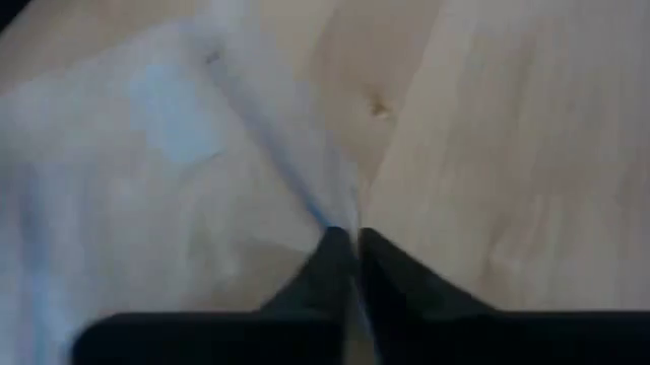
**Report the depth value at pixel column 462, row 107. Roughly is fine.**
5 inches

**What is the depth value of pixel column 496, row 248? Roughly is fine.**
4 inches

**the depth at pixel column 601, row 64? Roughly is fine.**
5 inches

**Depth comparison between pixel column 149, row 107 and pixel column 329, row 285: which is farther?**
pixel column 149, row 107

**Taking 9 inches as the threshold, is pixel column 166, row 245 beyond it from the camera?**
no

**If I'm looking through this camera, how far away is pixel column 255, row 283? Roughly is fine.**
4 inches

**Could you work out the distance between pixel column 329, row 285 and pixel column 601, row 64? Roughly is fine.**
5 inches

